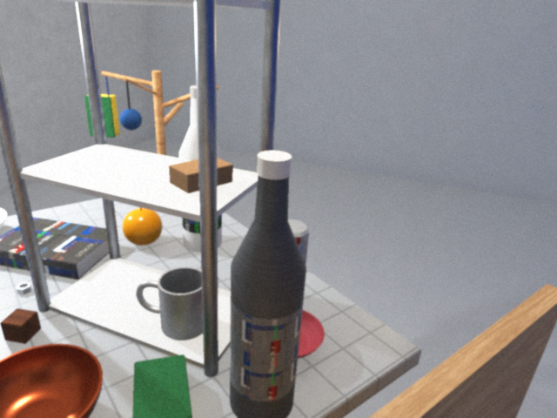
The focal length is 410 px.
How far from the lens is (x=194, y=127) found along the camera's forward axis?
0.712 meters

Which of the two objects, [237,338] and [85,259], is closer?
[237,338]

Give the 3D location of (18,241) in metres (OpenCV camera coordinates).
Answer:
(-0.462, 0.058, 0.725)

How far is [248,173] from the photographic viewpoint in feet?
1.848

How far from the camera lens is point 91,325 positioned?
0.586 metres

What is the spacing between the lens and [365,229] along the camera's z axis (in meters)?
2.751

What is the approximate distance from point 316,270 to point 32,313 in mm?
1803

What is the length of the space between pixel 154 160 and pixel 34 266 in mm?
224

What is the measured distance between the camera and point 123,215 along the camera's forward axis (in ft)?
2.992

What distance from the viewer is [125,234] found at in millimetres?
771

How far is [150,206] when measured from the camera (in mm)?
460

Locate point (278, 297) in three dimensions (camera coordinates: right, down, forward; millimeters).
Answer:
(0, 82, 388)

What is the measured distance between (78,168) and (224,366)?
0.325 meters

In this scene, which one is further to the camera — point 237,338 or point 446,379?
point 237,338

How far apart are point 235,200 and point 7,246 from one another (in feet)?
1.580

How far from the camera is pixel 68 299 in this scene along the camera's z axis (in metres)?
0.626

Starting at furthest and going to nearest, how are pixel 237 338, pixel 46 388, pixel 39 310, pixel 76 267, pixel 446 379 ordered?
pixel 76 267 > pixel 39 310 > pixel 46 388 > pixel 237 338 > pixel 446 379
